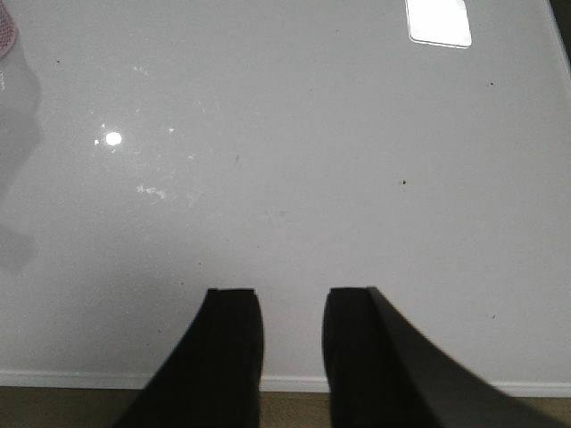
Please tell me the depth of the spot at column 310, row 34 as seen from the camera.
0.451 m
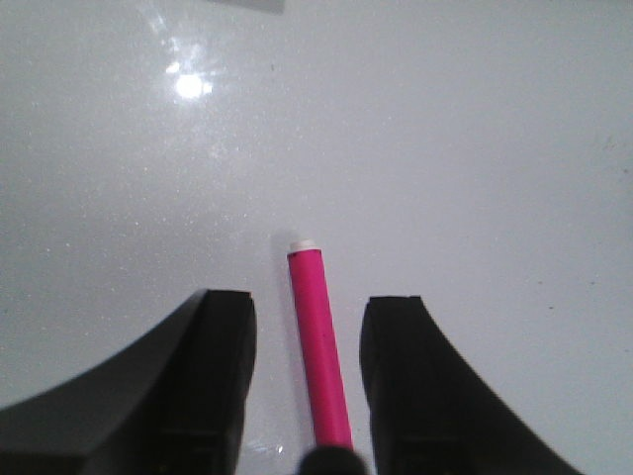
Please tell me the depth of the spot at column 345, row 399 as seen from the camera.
0.218 m
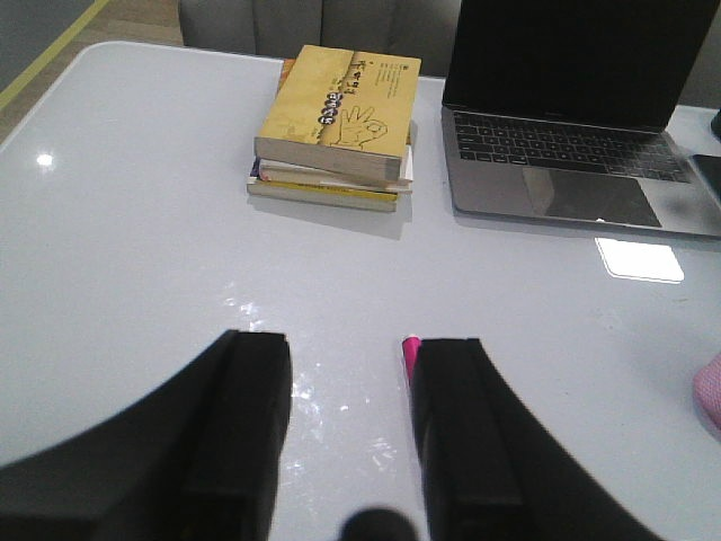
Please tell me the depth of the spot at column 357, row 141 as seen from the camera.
0.539 m
